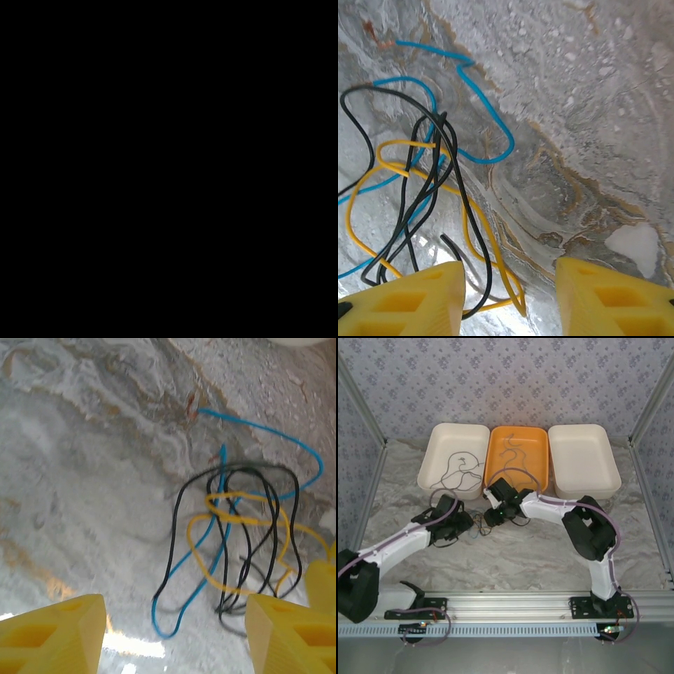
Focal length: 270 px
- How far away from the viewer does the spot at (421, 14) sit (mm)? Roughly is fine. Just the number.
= 133
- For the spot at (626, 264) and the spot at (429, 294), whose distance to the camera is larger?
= spot at (626, 264)
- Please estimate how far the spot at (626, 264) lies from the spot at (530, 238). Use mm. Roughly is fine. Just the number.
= 40
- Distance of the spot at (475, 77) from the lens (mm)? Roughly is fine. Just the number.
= 126
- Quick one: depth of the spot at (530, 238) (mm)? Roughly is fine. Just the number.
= 118
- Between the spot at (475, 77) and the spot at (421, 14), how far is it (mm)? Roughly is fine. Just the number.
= 44
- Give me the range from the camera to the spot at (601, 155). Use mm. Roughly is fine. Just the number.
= 112
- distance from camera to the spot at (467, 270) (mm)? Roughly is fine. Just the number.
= 126
